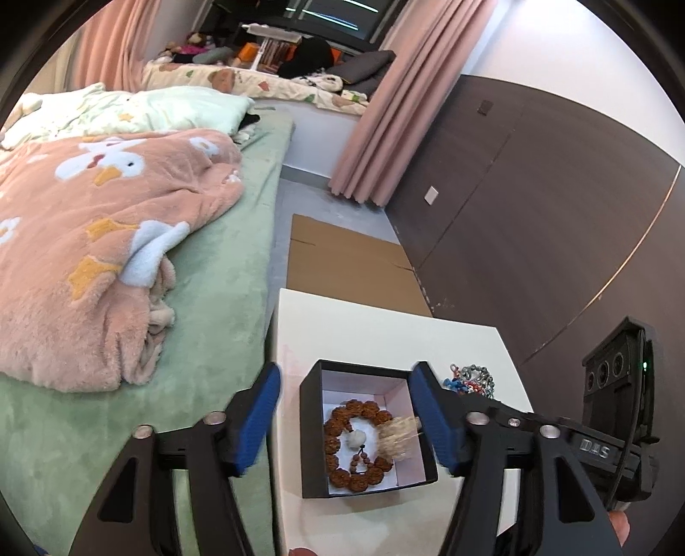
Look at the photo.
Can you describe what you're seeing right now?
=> My gripper is above a white table holding an open black box with a brown beaded bracelet inside, next to a bed with a pink fluffy blanket.
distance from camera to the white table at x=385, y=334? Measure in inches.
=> 14.0
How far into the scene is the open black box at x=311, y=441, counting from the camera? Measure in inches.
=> 7.3
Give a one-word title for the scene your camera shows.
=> Bedroom
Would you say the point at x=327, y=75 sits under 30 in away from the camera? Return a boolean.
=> false
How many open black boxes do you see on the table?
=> There is one open black box on the table.
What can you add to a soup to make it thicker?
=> A cornstarch slurry
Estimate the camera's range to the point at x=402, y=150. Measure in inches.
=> 55.8
